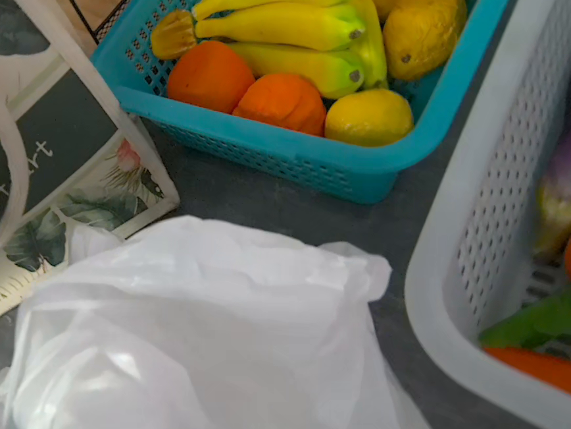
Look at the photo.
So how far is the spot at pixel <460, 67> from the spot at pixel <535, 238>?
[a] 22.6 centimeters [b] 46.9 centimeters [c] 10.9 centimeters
c

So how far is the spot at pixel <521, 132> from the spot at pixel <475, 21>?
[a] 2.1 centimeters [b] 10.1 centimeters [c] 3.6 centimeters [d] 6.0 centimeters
d

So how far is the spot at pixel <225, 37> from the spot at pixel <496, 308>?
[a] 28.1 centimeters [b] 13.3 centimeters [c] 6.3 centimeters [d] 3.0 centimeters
a

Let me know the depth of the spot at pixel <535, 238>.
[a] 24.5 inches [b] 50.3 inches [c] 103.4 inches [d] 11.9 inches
d

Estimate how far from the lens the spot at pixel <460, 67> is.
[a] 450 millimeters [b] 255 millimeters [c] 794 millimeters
b

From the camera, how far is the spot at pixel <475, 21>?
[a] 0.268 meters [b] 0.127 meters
a

